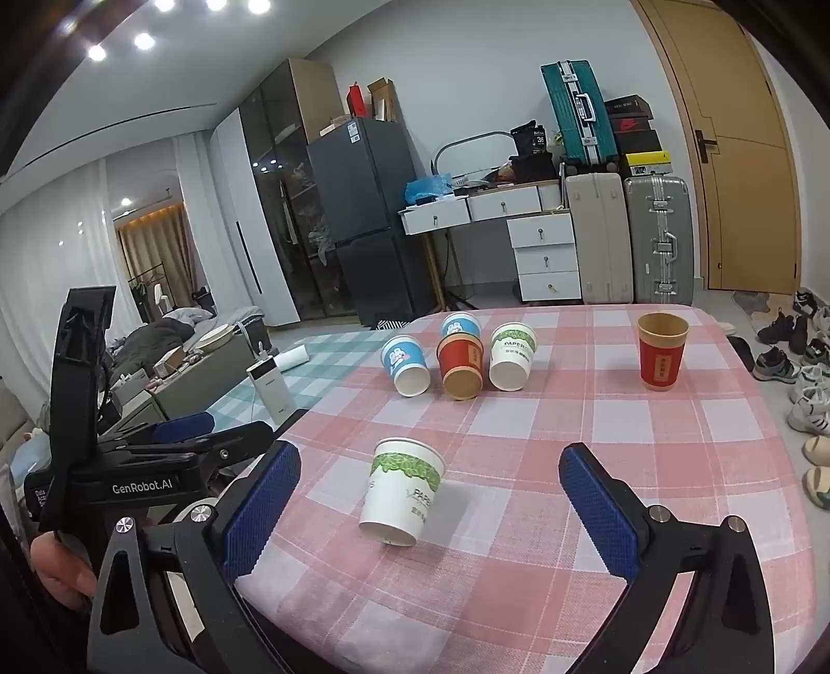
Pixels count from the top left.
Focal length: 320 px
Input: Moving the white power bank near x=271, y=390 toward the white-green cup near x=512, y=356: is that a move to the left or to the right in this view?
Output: right
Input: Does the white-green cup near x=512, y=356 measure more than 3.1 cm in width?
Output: yes
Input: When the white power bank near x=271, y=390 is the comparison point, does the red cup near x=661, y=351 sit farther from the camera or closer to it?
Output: closer
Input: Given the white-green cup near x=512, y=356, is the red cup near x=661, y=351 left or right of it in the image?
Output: right
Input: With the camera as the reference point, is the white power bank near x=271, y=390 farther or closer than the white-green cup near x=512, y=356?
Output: farther
